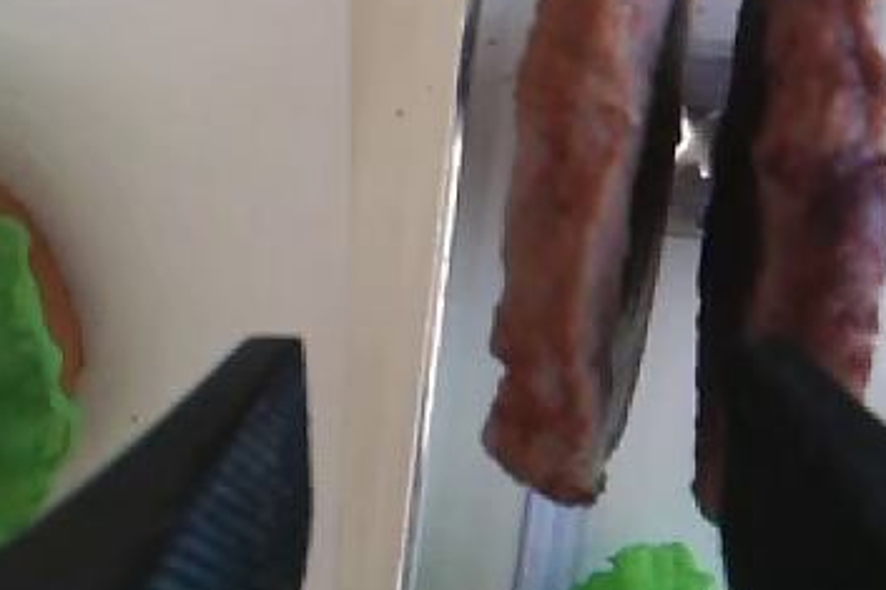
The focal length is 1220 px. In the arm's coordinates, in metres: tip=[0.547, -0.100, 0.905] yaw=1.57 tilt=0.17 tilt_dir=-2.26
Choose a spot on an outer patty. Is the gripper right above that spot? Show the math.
Outer patty: at (811, 182)
Going straight down, the gripper lands at: (543, 314)
Error right in the image ~ 0.030 m
Error up in the image ~ 0.019 m
Image right, in the arm's axes = (cos(yaw), sin(yaw)) = (cos(1.57), sin(1.57)) = (0.001, 1.000)
Image up, in the arm's axes = (-sin(yaw), cos(yaw)) = (-1.000, 0.001)
Move = error right * image right + error up * image up = 0.030 * (0.001, 1.000) + 0.019 * (-1.000, 0.001) = (-0.019, 0.030) m
Target = tip + move = (0.547, -0.100) + (-0.019, 0.030) = (0.528, -0.070) m
Distance to move = sqrt((-0.019)**2 + 0.030**2) = 0.036 m
Lined up (within 0.02 m)? 0.036 >= 0.02, so no
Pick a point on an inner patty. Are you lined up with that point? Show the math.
Inner patty: at (588, 192)
Going straight down, the gripper lands at: (543, 314)
Error right in the image ~ 0.005 m
Error up in the image ~ 0.016 m
Image right, in the arm's axes = (cos(yaw), sin(yaw)) = (cos(1.57), sin(1.57)) = (0.001, 1.000)
Image up, in the arm's axes = (-sin(yaw), cos(yaw)) = (-1.000, 0.001)
Move = error right * image right + error up * image up = 0.005 * (0.001, 1.000) + 0.016 * (-1.000, 0.001) = (-0.016, 0.005) m
Target = tip + move = (0.547, -0.100) + (-0.016, 0.005) = (0.531, -0.095) m
Distance to move = sqrt((-0.016)**2 + 0.005**2) = 0.017 m
Lined up (within 0.02 m)? 0.017 < 0.02, so yes
